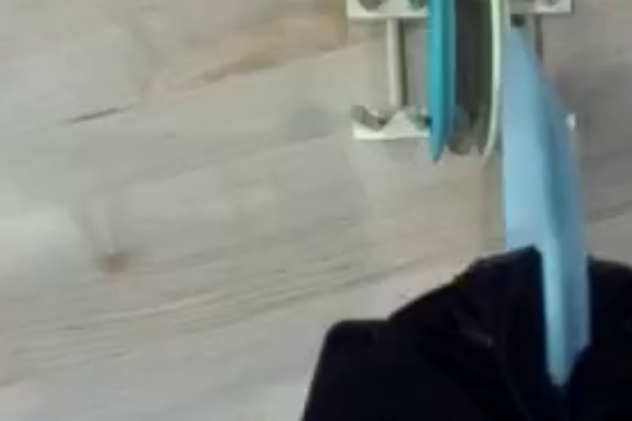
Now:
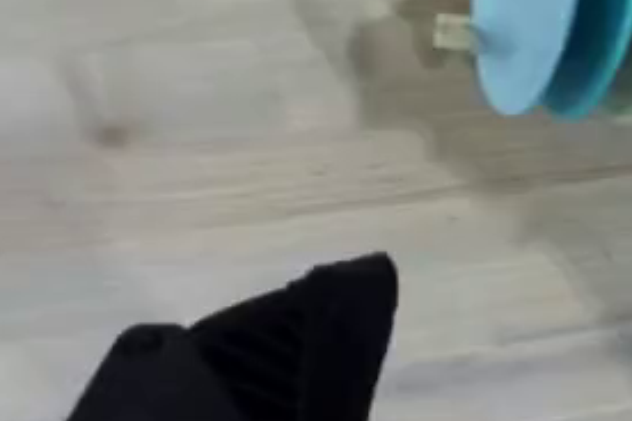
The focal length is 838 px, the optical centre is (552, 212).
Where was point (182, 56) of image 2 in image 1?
[164, 188]
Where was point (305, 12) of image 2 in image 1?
[255, 138]
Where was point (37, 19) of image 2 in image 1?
[56, 177]
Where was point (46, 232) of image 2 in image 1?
[67, 352]
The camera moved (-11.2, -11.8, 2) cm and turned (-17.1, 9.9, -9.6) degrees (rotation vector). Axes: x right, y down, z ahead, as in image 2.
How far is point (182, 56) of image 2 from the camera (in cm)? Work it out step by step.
Match in image 1: (164, 188)
Lens distortion: small
Without the rotation = (164, 188) rotated by (17.1, -9.9, 9.6) degrees = (-32, -182)
Disparity in y = -182 - 56 = -238 px
Pixels from centre = -182 - 212 = -394 px
Depth = (focal length * move down - pixels from centre * move ahead) / disparity = (838 * (-11.8) - (-394) * 2) / (-238) = (-9888.4 - (-788)) / (-238) = -9100.4 / (-238) = 38.2 cm
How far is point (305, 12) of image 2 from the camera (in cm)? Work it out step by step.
Match in image 1: (255, 138)
Lens distortion: small
Without the rotation = (255, 138) rotated by (17.1, -9.9, 9.6) degrees = (86, -220)
Disparity in y = -220 - 12 = -232 px
Pixels from centre = -220 - 212 = -432 px
Depth = (focal length * move down - pixels from centre * move ahead) / disparity = (838 * (-11.8) - (-432) * 2) / (-232) = (-9888.4 - (-864)) / (-232) = -9024.4 / (-232) = 38.9 cm
